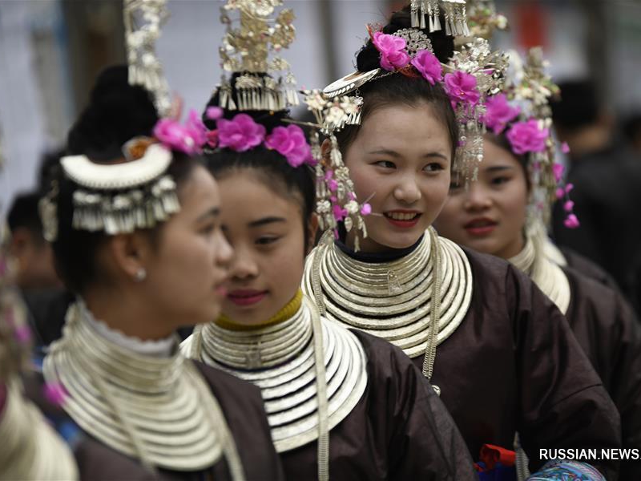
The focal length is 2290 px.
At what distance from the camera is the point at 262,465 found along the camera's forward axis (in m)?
4.74

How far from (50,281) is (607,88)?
1255 cm

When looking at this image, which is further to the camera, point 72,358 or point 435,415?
point 435,415

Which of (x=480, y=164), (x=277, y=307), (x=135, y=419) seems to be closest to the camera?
(x=135, y=419)

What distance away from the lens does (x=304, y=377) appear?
5375 mm

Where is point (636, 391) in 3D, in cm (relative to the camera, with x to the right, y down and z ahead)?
(103, 49, 742)

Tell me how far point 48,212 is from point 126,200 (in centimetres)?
26

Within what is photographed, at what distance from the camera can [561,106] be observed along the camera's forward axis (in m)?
14.9

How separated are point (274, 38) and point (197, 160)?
3.14 feet

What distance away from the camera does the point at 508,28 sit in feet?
26.2

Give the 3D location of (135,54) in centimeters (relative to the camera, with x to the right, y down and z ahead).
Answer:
(-36, -36, 449)

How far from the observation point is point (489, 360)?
6.38m

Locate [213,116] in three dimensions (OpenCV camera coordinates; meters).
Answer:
(-0.23, -0.27, 5.02)

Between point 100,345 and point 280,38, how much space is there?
1.35 m

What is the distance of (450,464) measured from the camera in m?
5.57

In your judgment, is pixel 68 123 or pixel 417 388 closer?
pixel 417 388

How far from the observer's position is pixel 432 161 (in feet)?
20.4

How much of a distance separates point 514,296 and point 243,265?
1.75m

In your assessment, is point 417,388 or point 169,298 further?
point 417,388

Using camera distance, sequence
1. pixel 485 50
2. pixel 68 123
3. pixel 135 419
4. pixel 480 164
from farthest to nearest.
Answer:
pixel 68 123 → pixel 480 164 → pixel 485 50 → pixel 135 419

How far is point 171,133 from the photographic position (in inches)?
172

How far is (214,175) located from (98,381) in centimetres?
86

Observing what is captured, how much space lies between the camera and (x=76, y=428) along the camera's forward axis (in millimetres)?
4326
